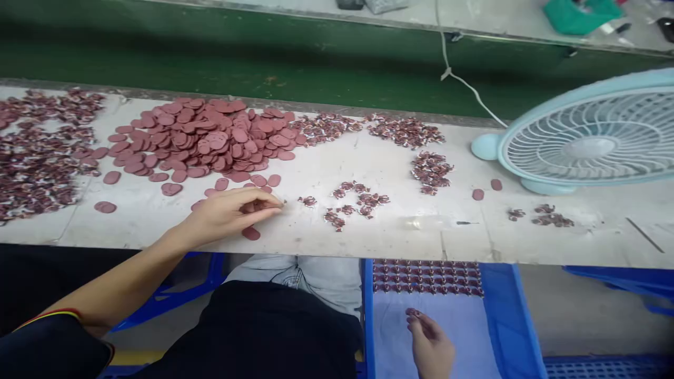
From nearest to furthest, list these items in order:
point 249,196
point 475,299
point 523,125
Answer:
point 249,196, point 523,125, point 475,299

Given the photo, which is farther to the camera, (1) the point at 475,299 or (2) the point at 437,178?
(1) the point at 475,299

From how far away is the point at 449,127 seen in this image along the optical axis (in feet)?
1.296

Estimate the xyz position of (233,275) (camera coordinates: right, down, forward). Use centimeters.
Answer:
(-24.0, 26.5, 40.2)

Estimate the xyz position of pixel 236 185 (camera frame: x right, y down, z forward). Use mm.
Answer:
(-190, -22, 327)

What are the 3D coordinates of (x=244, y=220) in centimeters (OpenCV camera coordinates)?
(-12.8, 5.2, 24.0)

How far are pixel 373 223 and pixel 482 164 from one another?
31.3 cm

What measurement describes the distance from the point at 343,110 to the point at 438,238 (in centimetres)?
42.0

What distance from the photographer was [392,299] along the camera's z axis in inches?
19.60

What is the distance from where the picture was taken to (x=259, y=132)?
0.324 metres

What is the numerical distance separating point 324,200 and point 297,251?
13.3cm

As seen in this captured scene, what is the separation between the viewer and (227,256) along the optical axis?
869mm

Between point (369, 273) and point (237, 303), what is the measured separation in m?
0.348

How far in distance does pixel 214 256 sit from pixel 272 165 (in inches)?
34.03

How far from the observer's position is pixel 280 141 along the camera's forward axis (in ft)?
1.102

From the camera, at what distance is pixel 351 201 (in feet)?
1.076

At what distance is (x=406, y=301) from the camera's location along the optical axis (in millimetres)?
500

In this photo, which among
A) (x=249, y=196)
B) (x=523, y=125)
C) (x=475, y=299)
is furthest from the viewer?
(x=475, y=299)

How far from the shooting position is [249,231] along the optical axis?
1.006ft

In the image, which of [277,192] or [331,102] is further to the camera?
[331,102]

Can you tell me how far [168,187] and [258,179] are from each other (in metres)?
0.173

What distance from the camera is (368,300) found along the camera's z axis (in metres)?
0.419

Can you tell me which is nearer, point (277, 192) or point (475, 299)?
point (277, 192)
